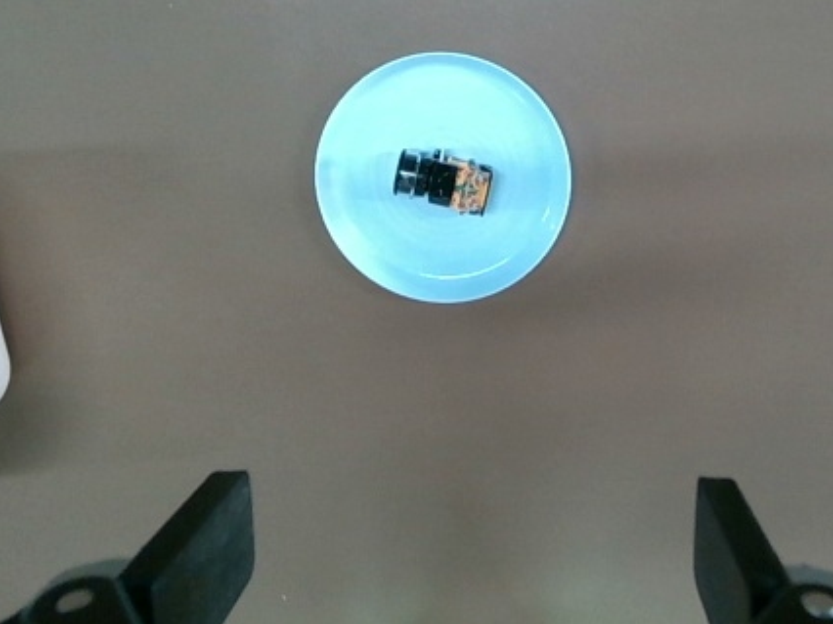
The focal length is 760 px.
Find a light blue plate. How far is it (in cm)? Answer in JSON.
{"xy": [462, 104], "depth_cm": 55.2}
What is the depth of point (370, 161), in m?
0.56
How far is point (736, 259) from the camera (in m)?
0.59
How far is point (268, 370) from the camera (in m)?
0.60
